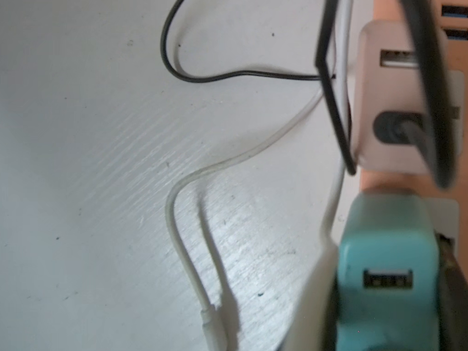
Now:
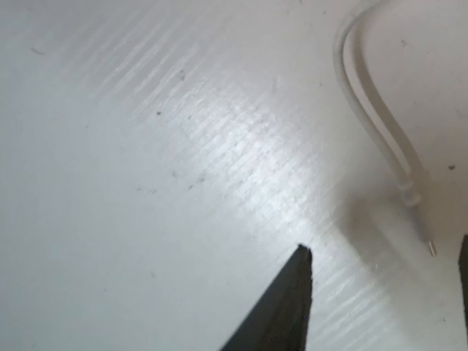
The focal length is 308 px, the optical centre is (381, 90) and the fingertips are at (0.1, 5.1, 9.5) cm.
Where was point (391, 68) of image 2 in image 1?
[222, 214]
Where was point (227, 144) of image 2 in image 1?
[99, 265]
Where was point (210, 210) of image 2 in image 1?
[77, 317]
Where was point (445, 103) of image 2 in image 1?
[259, 243]
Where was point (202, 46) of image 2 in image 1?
[97, 193]
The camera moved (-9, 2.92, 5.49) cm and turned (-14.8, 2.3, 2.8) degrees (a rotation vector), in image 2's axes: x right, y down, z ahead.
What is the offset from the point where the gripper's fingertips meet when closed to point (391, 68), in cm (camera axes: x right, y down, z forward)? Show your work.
Match in image 1: (222, 214)
Lens distortion: small
Without the rotation = (222, 214) rotated by (14.8, -2.3, -2.8) degrees = (222, 137)
Disparity in x = 222 - 391 = -169 px
Pixels from centre = 222 - 381 = -159 px
Depth = (focal length * move right - pixels from centre * move ahead) / disparity = (308 * (-9) - (-159) * 5.49) / (-169) = (-2772 - (-872.91)) / (-169) = -1899.09 / (-169) = 11.2 cm
Right of the camera = (x - centre x) * depth / focal length = (391 - 381) * 11.2 / 308 = 0.4 cm
Down from the camera = (y - centre y) * depth / focal length = (68 - 90) * 11.2 / 308 = -0.8 cm
Offset = (right, down, depth) - fingertips = (0.4, -0.8, 11.2) - (0.1, 5.1, 9.5) = (0.3, -5.9, 1.7) cm
Would the fingertips close on that exact spot? no
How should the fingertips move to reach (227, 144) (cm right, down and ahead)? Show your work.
Match in image 1: (99, 265)
Lens distortion: small
Without the rotation = (99, 265) rotated by (14.8, -2.3, -2.8) degrees = (115, 188)
Disparity in x = 115 - 227 = -112 px
Pixels from centre = 115 - 381 = -266 px
Depth = (focal length * move right - pixels from centre * move ahead) / disparity = (308 * (-9) - (-266) * 5.49) / (-112) = (-2772 - (-1460.34)) / (-112) = -1311.66 / (-112) = 11.7 cm
Right of the camera ≈ -5.9 cm
Down from the camera ≈ 1.9 cm
Offset = (right, down, depth) - fingertips = (-5.9, 1.9, 11.7) - (0.1, 5.1, 9.5) = (-6.0, -3.2, 2.2) cm
Would the fingertips close on that exact spot? no
